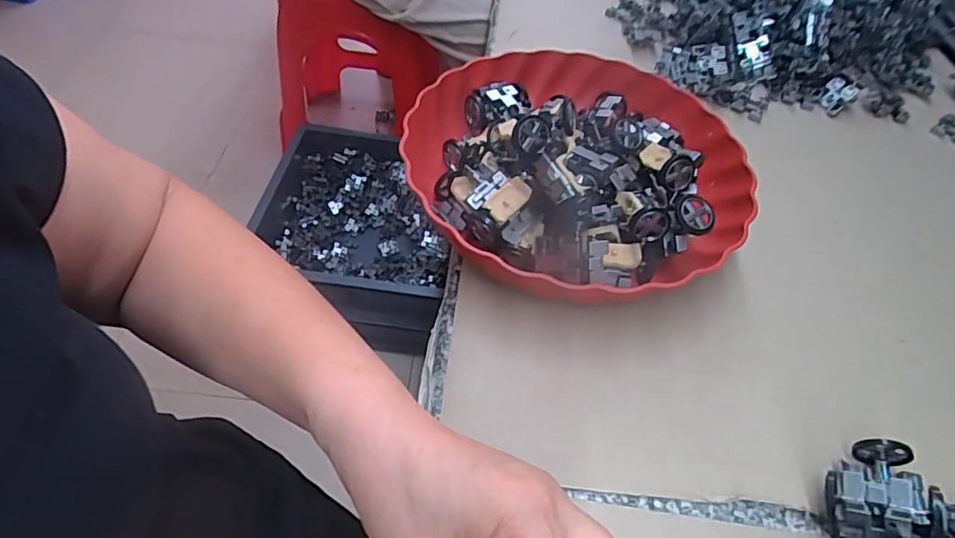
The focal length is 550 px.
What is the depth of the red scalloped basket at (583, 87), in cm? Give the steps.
Opposite edges: (405, 175), (754, 175)
Real size ≈ 25.5 cm
Apparent size = 754 - 405 = 349 px
Depth = focal length · real size / apparent size = 550 · 25.5 / 349 = 40.2 cm
